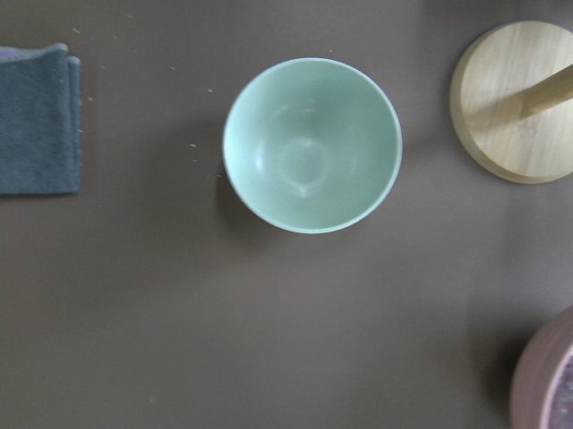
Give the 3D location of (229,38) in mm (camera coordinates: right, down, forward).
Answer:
(-52, -156, 369)

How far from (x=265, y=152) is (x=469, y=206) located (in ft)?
0.62

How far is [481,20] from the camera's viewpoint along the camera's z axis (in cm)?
38.7

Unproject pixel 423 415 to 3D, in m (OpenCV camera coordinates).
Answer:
(0.118, 0.176, 0.360)

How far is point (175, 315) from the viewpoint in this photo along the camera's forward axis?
1.150 feet

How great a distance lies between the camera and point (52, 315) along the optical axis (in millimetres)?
343

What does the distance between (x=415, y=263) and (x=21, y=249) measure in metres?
0.34

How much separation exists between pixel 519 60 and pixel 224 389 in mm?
391

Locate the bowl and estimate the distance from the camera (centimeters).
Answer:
[312,143], 36.0 centimeters

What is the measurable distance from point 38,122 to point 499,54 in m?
0.41

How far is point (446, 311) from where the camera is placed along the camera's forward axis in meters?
0.37

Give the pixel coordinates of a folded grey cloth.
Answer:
(36, 121)

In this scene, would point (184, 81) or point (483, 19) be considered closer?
point (184, 81)

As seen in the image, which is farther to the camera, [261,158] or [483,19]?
[483,19]

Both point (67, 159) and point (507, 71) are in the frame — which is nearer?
point (67, 159)

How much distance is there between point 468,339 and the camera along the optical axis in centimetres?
36.7

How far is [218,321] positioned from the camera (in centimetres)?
35.3

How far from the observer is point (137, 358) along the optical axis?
34.6cm

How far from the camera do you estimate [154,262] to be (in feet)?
1.16
